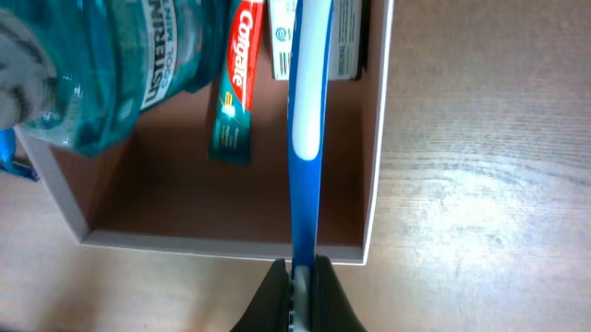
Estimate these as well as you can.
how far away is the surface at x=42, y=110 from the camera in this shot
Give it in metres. Roughly 0.084 metres from the viewpoint.
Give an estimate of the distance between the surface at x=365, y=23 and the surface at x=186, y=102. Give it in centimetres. Around 14.5 centimetres, point to point.
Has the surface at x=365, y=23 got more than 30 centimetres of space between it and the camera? no
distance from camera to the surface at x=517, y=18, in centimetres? The surface at x=517, y=18 sits about 18.2 centimetres away.
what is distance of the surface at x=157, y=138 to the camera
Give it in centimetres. I'd say 25.5 centimetres.
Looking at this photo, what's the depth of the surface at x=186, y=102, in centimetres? 23.6 centimetres.
